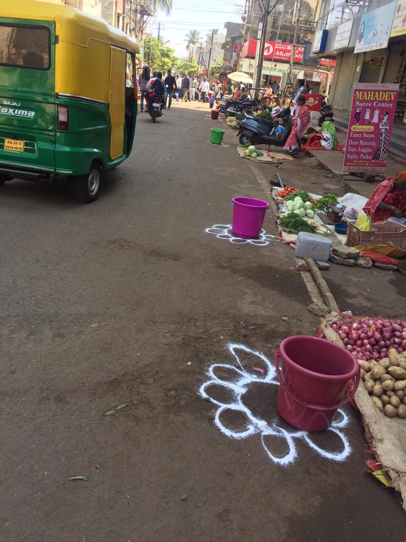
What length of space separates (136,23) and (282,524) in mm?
63488

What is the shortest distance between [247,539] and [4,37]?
6.82 m

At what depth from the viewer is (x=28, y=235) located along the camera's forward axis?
5688mm

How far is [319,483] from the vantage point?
8.36 feet

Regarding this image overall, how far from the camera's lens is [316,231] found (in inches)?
281

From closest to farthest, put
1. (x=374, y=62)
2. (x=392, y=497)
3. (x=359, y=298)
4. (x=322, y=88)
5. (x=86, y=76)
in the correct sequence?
(x=392, y=497) < (x=359, y=298) < (x=86, y=76) < (x=374, y=62) < (x=322, y=88)

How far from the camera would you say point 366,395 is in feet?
10.5

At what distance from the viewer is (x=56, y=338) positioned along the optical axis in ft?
11.8

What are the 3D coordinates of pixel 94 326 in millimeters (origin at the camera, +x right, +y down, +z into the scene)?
(-966, 493, 3818)

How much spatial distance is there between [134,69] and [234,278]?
5.85 meters

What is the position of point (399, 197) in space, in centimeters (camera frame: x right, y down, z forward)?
(314, -117, 688)

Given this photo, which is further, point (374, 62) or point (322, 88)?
point (322, 88)

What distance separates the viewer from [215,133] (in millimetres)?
15203

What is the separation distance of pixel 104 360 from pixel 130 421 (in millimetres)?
687

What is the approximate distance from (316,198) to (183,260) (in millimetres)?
5098

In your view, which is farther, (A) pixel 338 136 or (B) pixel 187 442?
(A) pixel 338 136

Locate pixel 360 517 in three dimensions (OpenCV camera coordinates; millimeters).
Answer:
(861, 1348, 2359)

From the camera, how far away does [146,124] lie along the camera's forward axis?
18125mm

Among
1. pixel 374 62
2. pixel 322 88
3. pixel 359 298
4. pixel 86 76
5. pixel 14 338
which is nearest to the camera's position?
pixel 14 338

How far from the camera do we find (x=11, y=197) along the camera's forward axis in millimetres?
7074

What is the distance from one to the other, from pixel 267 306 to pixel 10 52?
5.11 metres

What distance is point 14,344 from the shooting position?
3.44 meters

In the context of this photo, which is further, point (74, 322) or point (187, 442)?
point (74, 322)
